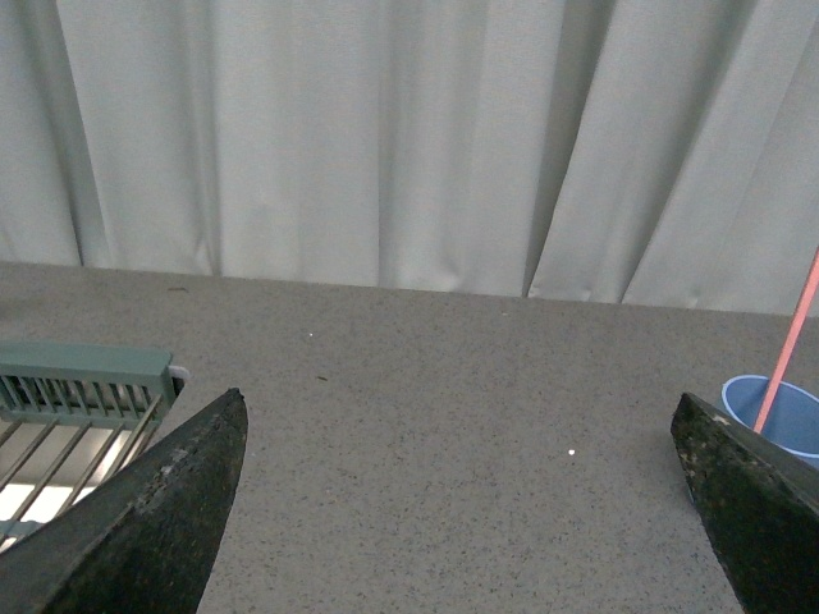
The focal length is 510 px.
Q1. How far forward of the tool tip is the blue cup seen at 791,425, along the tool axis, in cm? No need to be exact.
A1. 22 cm

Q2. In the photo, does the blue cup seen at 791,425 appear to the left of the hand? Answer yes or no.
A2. no

